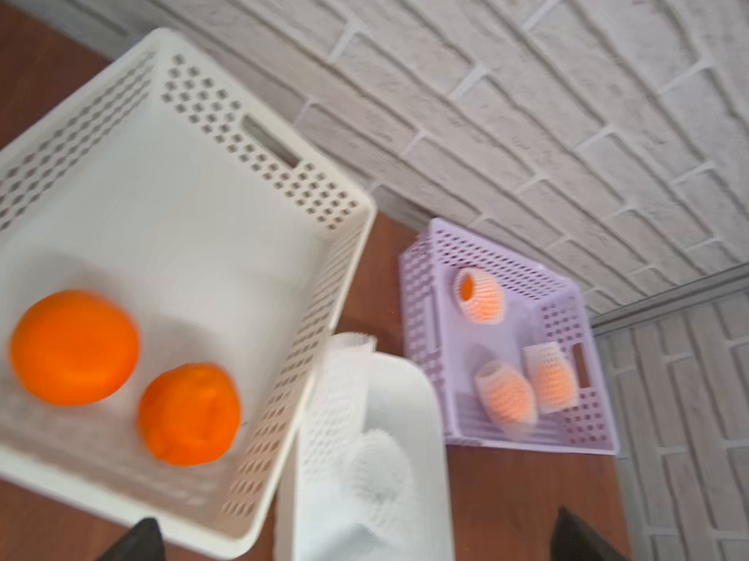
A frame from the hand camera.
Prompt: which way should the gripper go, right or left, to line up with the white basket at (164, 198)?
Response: left

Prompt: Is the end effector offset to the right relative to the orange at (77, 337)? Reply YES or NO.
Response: YES

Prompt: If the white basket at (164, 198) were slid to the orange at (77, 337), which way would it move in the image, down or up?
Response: down

